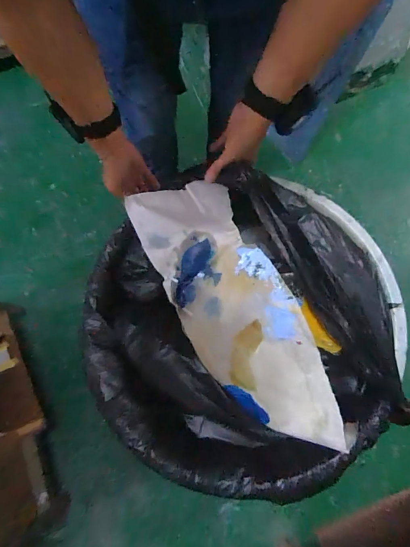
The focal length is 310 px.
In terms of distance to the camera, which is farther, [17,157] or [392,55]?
[17,157]

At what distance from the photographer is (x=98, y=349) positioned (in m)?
0.480

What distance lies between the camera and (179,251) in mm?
461

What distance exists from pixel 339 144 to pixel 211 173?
99.2 cm

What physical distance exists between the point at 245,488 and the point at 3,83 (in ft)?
5.400

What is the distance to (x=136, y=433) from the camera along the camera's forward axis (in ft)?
1.481

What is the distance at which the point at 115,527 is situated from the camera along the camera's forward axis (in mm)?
900

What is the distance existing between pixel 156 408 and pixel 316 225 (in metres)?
0.368

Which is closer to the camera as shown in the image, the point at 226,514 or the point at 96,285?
the point at 96,285

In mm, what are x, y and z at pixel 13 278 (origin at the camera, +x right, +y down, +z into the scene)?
(-709, 20, 1154)

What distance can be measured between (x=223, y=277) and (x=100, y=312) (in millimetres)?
206

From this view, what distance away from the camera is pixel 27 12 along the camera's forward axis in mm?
363

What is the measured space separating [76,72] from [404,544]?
49.20 inches

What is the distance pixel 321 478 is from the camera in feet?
1.437

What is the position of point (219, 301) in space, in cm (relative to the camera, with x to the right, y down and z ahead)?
(2.1, 4.1, 45.2)

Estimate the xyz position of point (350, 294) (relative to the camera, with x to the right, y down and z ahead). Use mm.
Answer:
(214, 31, 461)

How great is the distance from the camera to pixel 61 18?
0.385 metres

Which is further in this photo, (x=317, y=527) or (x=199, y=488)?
(x=317, y=527)

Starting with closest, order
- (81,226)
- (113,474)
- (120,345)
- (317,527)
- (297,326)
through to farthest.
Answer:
(297,326) < (120,345) < (317,527) < (113,474) < (81,226)

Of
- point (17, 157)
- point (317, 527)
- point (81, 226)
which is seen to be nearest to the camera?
point (317, 527)

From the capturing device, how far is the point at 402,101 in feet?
4.374

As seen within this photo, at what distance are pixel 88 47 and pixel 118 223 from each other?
85.2cm

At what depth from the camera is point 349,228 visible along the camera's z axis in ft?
1.745
